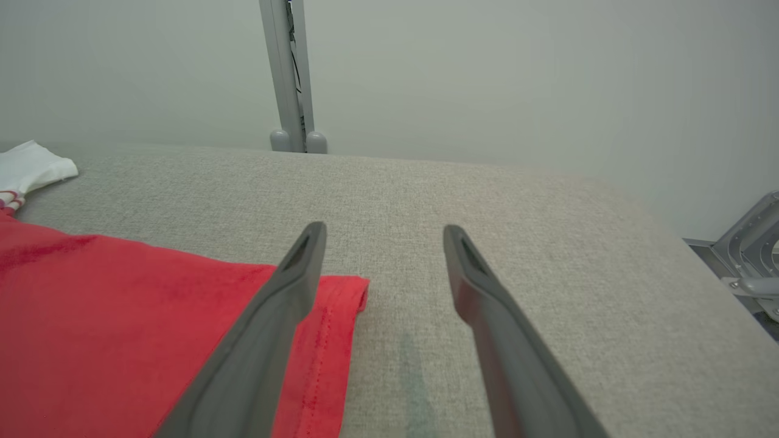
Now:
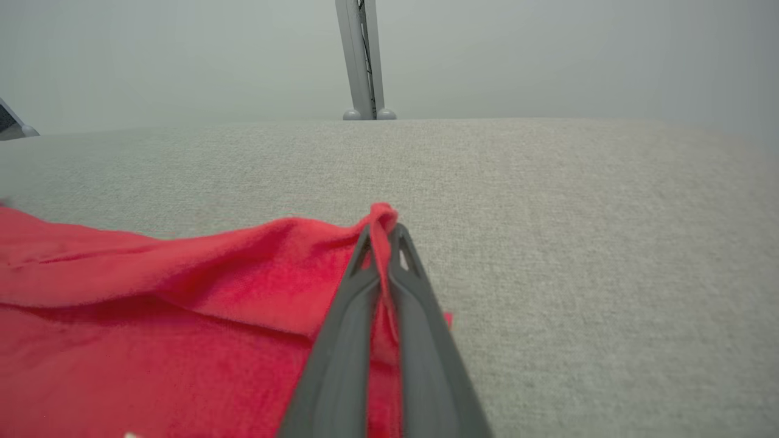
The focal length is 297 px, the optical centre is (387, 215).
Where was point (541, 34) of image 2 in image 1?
[465, 76]
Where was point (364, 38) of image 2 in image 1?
[293, 58]
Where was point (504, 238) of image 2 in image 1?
[400, 309]
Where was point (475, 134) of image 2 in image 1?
[390, 181]
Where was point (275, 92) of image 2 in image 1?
[193, 104]
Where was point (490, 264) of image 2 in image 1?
[382, 341]
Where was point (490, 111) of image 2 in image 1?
[419, 141]
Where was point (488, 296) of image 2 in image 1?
[375, 382]
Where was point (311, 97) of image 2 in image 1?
[234, 112]
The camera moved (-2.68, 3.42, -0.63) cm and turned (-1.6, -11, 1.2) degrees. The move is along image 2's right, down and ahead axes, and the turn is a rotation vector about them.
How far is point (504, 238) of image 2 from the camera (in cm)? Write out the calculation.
Same point in image 1: (400, 309)
Lens distortion: small
With the camera's turn undone = (400, 309) rotated by (1.6, 11, -1.2) degrees = (460, 302)
Parallax in y = 302 − 238 = 64 px
Pixels from centre = 302 − 215 = 87 px
Depth = (focal length × move down − pixels from centre × move ahead) / parallax = (297 × 3.42 − 87 × (-0.63)) / 64 = (1015.74 − (-54.81)) / 64 = 1070.55 / 64 = 16.7 cm
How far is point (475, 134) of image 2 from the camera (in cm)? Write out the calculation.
Same point in image 1: (390, 181)
Lens distortion: small
With the camera's turn undone = (390, 181) rotated by (1.6, 11, -1.2) degrees = (447, 171)
Parallax in y = 171 − 134 = 37 px
Pixels from centre = 171 − 215 = -44 px
Depth = (focal length × move down − pixels from centre × move ahead) / parallax = (297 × 3.42 − (-44) × (-0.63)) / 37 = (1015.74 − 27.72) / 37 = 988.02 / 37 = 26.7 cm
